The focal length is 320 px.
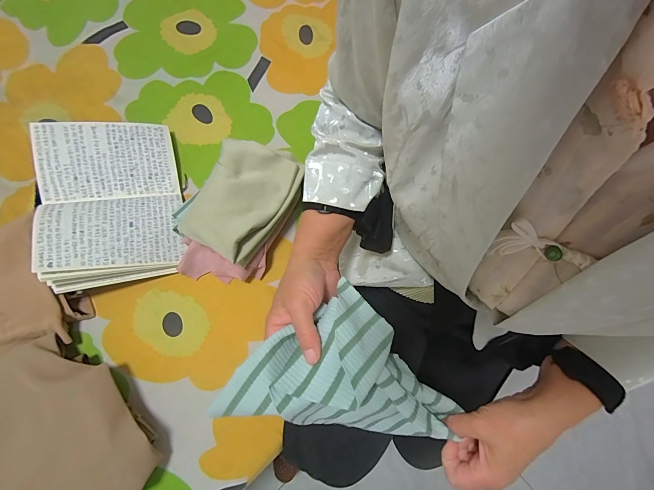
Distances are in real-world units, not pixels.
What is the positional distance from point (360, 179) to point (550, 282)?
19.7cm

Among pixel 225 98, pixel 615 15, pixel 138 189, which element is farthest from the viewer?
pixel 225 98

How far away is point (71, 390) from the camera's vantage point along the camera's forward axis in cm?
45.8

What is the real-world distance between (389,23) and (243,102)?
1.739ft

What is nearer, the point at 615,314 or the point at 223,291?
the point at 615,314

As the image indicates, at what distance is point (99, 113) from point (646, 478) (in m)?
1.831

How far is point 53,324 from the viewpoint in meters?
0.504

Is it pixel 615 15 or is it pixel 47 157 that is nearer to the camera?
pixel 615 15

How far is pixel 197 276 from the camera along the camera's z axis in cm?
56.9

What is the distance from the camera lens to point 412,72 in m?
0.190

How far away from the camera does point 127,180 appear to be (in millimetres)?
567

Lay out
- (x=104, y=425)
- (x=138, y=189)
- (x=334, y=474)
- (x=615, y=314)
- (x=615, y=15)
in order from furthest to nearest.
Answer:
(x=138, y=189) → (x=334, y=474) → (x=104, y=425) → (x=615, y=314) → (x=615, y=15)

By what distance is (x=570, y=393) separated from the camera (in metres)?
0.287

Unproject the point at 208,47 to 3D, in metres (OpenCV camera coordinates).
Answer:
(-0.256, -0.429, 0.692)

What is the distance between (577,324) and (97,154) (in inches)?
27.28

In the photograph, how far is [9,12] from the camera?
69.1 centimetres

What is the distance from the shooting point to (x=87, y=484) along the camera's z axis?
16.97 inches

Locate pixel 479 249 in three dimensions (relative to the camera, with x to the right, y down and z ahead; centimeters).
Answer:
(10.2, 0.3, 21.4)

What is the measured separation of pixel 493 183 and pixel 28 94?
0.882 metres

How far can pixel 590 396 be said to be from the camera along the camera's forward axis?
0.938 ft

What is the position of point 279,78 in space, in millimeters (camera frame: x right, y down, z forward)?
(-101, -351, 675)

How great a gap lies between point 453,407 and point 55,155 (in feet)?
2.248

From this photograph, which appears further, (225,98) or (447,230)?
(225,98)
